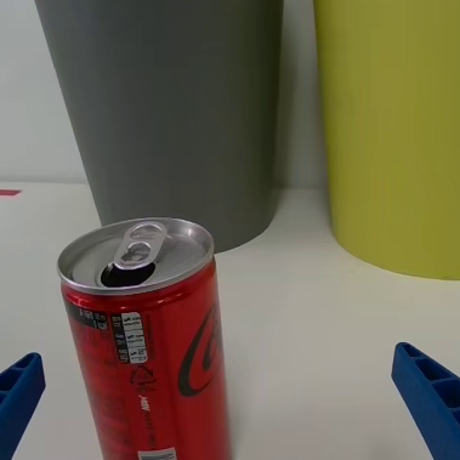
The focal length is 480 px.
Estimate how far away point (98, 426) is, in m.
0.168
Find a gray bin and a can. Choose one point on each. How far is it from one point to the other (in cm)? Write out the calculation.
Gray bin: at (166, 68), depth ~ 31.3 cm
Can: at (145, 318), depth ~ 14.1 cm
Difference across the image ~ 13.1 cm
Depth difference = 31.3 - 14.1 = 17.2 cm
Straight-line distance = sqrt(difference across the image**2 + depth difference**2) = sqrt(13.1**2 + 17.2**2) = 21.6 cm
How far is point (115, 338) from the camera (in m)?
0.143
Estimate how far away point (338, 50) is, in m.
0.302
